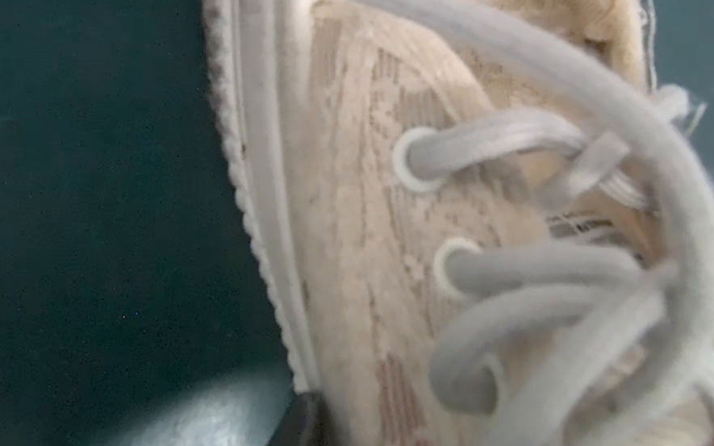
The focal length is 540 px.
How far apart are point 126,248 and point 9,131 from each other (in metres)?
0.029

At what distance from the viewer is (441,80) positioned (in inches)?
3.57

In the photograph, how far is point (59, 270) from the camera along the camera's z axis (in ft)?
0.362

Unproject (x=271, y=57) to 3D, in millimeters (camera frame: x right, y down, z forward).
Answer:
(-15, -28, 96)

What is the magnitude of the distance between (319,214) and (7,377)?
0.211ft

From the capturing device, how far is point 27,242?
0.108 metres

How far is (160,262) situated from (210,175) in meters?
0.019

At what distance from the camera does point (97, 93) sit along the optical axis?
0.107m

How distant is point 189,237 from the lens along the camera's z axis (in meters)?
0.118

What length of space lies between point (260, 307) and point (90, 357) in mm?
33

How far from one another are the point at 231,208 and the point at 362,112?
43mm

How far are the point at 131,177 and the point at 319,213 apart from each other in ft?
0.140

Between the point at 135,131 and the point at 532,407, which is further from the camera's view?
the point at 135,131

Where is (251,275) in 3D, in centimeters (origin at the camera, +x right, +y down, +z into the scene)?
(-2.2, 1.0, 12.5)

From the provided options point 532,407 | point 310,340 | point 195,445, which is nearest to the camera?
point 532,407

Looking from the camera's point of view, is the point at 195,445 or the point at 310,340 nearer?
the point at 310,340

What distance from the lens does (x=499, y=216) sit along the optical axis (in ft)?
0.292

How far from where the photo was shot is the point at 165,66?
11.0 centimetres

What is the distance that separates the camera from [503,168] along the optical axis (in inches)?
3.56

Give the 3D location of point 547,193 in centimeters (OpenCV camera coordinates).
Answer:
(3.5, -0.5, 9.6)

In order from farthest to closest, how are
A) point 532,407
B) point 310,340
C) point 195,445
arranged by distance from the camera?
point 195,445 > point 310,340 > point 532,407

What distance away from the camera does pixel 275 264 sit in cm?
10.3
